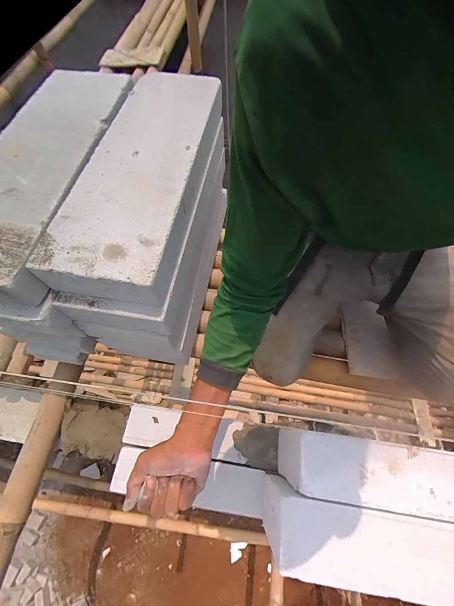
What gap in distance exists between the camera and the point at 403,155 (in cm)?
20.3

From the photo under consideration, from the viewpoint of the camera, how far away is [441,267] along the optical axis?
51.9 cm

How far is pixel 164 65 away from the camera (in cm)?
124.6

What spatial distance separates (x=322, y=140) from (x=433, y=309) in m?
0.49

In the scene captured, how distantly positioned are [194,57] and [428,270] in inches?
68.21

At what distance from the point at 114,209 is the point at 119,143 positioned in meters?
0.17

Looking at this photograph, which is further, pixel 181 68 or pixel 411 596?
pixel 181 68

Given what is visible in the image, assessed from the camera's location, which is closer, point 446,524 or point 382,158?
point 382,158

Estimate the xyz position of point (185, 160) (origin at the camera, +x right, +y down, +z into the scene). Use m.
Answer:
(-0.079, -0.269, 0.491)

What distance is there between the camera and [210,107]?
576mm

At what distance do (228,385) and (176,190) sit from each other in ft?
1.13

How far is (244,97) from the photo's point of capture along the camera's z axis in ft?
0.62

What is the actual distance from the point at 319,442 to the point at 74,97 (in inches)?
28.91

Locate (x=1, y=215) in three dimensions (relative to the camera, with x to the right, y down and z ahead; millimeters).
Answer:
(-370, -144, 426)

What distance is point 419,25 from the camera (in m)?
0.15

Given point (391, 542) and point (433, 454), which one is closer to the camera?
point (391, 542)

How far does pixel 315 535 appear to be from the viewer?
0.993 feet

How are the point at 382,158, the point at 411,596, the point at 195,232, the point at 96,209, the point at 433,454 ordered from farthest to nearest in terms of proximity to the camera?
the point at 195,232
the point at 96,209
the point at 433,454
the point at 411,596
the point at 382,158

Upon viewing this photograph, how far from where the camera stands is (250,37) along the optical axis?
6.57 inches

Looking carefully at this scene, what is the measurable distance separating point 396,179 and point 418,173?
0.62 inches

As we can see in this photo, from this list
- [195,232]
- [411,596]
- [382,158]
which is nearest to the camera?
[382,158]

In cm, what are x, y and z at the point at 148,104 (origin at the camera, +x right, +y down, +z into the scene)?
(-17.6, -44.6, 58.2)

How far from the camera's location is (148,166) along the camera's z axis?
19.13 inches
